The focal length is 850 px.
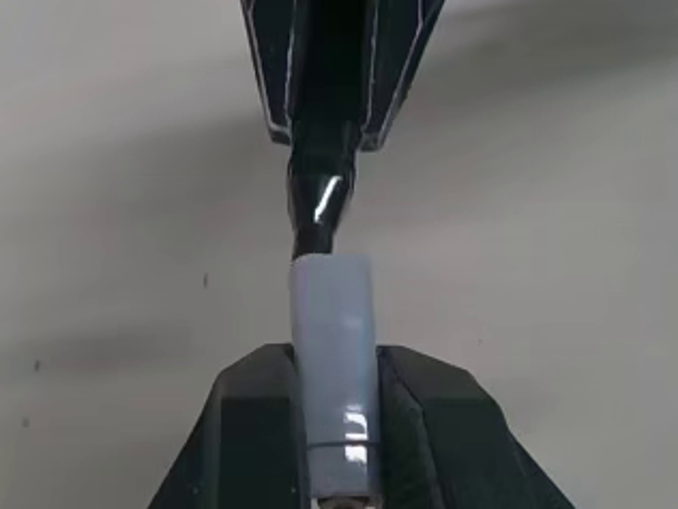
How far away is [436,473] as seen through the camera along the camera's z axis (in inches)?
2.79

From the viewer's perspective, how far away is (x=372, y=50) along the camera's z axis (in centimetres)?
11.9

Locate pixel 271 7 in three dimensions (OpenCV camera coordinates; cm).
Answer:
(-0.9, -3.4, 11.7)

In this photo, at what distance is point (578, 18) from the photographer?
31.7cm

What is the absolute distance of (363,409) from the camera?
90 millimetres

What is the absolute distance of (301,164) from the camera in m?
0.11

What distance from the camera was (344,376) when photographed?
0.300 ft

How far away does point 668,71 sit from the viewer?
0.948ft

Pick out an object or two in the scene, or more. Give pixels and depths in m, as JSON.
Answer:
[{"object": "cap", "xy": [335, 357], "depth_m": 0.092}]

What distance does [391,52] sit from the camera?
0.12 meters

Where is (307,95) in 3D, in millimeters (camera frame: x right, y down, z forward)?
(-4, -21, 117)
